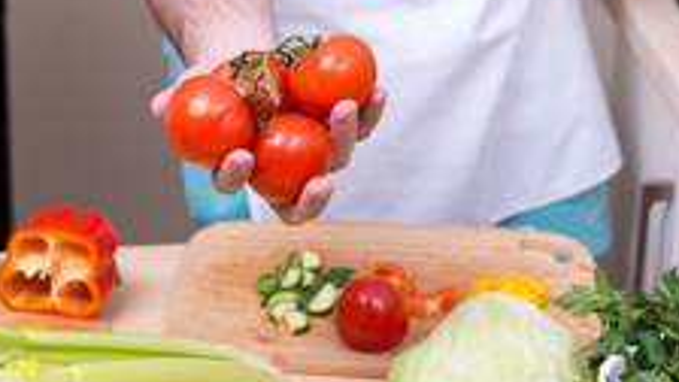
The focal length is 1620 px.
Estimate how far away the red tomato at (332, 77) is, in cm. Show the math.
Endpoints: (288, 77), (377, 77)
True span: about 7.4 cm
Apparent span = 377 - 288 = 89 px
Distance from the camera = focal length * true span / apparent span = 1620 * 7.4 / 89 = 134.7 cm
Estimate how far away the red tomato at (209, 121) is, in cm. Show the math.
Endpoints: (179, 82), (224, 160)
True span: about 7.4 cm
Apparent span = sqrt((224 - 179)^2 + (160 - 82)^2) = 90 px
Distance from the camera = focal length * true span / apparent span = 1620 * 7.4 / 90 = 133.2 cm
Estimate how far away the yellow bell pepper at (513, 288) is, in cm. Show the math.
Endpoints: (471, 285), (551, 295)
True span: about 8.0 cm
Apparent span = sqrt((551 - 471)^2 + (295 - 285)^2) = 81 px
Distance from the camera = focal length * true span / apparent span = 1620 * 8.0 / 81 = 160.0 cm
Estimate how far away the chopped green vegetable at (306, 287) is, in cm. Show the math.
Endpoints: (315, 251), (271, 322)
True span: about 8.5 cm
Apparent span = sqrt((315 - 271)^2 + (322 - 251)^2) = 84 px
Distance from the camera = focal length * true span / apparent span = 1620 * 8.5 / 84 = 163.9 cm
